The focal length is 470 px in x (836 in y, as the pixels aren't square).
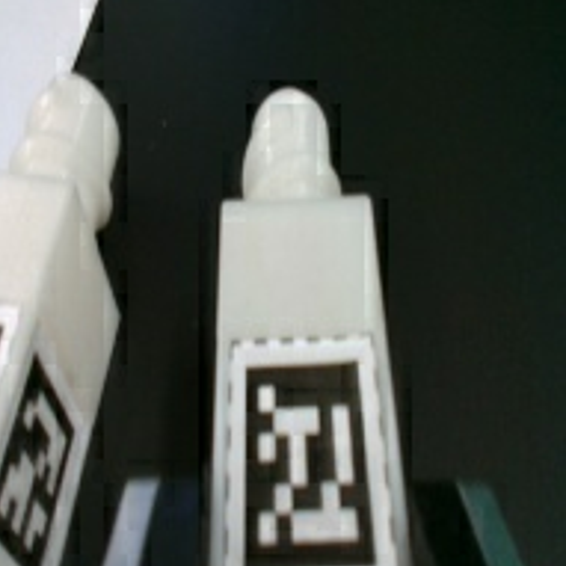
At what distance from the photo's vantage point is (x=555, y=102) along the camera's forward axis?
0.476 ft

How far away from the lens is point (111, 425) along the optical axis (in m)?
0.12

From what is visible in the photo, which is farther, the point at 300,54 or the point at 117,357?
the point at 300,54

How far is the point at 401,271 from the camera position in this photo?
12.6 cm

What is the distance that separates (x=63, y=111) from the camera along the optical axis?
4.67 inches

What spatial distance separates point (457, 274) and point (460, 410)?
0.075 feet

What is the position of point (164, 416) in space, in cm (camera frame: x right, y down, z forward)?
(-2.9, 1.8, 11.5)

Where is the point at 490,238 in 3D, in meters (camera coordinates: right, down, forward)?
(0.056, -0.007, 0.128)

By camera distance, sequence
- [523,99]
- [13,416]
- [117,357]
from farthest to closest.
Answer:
[523,99] > [117,357] > [13,416]

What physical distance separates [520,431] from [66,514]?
103 millimetres

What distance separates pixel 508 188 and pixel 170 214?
0.318 feet

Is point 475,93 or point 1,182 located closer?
point 1,182

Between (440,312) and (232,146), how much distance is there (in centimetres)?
6.7

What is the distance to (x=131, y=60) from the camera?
0.531ft

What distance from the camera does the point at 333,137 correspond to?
0.473ft

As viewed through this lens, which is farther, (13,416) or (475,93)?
(475,93)

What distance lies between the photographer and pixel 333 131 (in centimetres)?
14.5

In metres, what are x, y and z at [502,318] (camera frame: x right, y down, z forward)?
(0.055, 0.005, 0.120)

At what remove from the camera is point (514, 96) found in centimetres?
14.6

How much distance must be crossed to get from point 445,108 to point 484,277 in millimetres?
37

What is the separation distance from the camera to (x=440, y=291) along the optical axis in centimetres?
12.3

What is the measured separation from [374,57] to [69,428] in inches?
4.39

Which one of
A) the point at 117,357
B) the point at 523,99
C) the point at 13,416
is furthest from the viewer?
the point at 523,99
